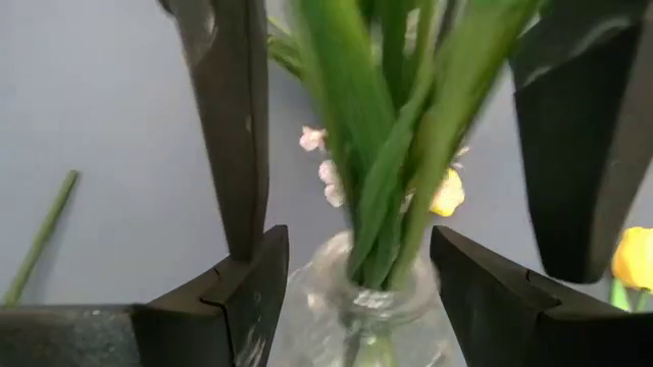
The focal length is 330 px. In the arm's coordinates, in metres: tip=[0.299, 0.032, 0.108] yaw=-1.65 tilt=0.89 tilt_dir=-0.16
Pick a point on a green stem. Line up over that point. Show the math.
Green stem: pixel (12, 296)
Where the gripper would land: (364, 241)
Offset right in the image ≈ -0.189 m
Offset up in the image ≈ 0.002 m
Image right, in the arm's axes = (cos(yaw), sin(yaw)) = (cos(-1.65), sin(-1.65)) = (-0.079, -0.997)
Image up, in the arm's axes = (-sin(yaw), cos(yaw)) = (0.997, -0.079)
Move = offset right × image right + offset up × image up = -0.189 × (-0.079, -0.997) + 0.002 × (0.997, -0.079) = (0.017, 0.188) m
Goal = tip + move = (0.299, 0.032) + (0.017, 0.188) = (0.316, 0.220) m
Distance to move = √(0.017² + 0.188²) = 0.189 m
Lined up before the move (within 0.02 m)? 0.189 ≥ 0.02, so no
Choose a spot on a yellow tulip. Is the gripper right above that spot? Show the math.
Yellow tulip: pixel (634, 255)
Where the gripper would land: (364, 241)
Offset right in the image ≈ 0.213 m
Offset up in the image ≈ 0.035 m (measured parallel to the ground, though from here the point appears below the landing spot)
Image right, in the arm's axes = (cos(yaw), sin(yaw)) = (cos(-1.65), sin(-1.65)) = (-0.079, -0.997)
Image up, in the arm's axes = (-sin(yaw), cos(yaw)) = (0.997, -0.079)
Move = offset right × image right + offset up × image up = 0.213 × (-0.079, -0.997) + 0.035 × (0.997, -0.079) = (0.018, -0.215) m
Goal = tip + move = (0.299, 0.032) + (0.018, -0.215) = (0.317, -0.183) m
Distance to move = √(0.018² + (-0.215)²) = 0.216 m
Lined up (within 0.02 m)? 0.216 ≥ 0.02, so no
